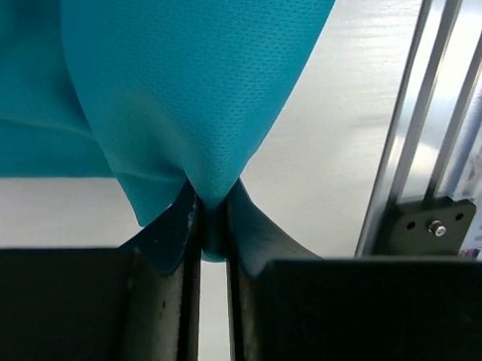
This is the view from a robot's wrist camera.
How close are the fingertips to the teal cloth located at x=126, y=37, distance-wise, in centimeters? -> 6.5 centimeters
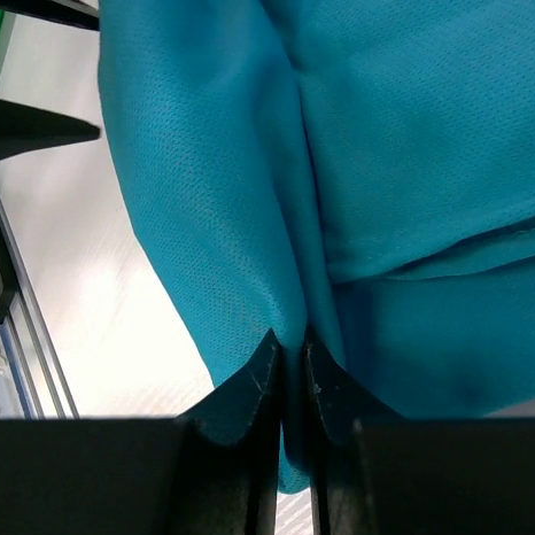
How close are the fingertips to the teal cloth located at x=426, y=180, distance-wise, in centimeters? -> 6.6 centimeters
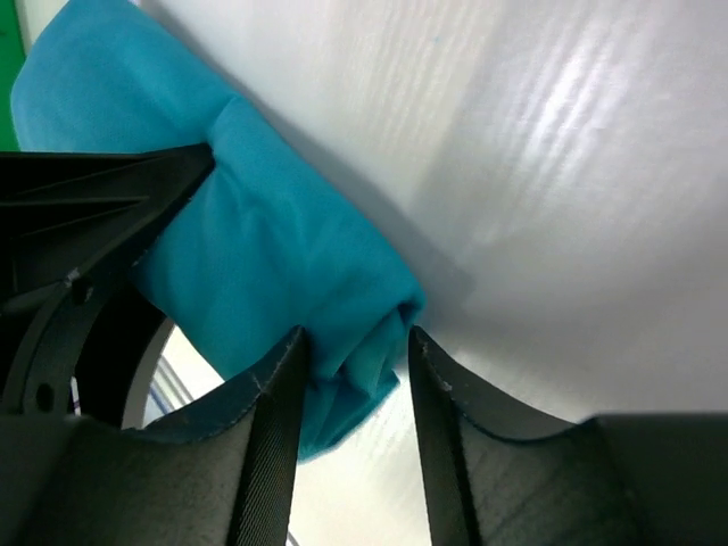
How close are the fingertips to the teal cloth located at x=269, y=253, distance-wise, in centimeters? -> 4.2 centimeters
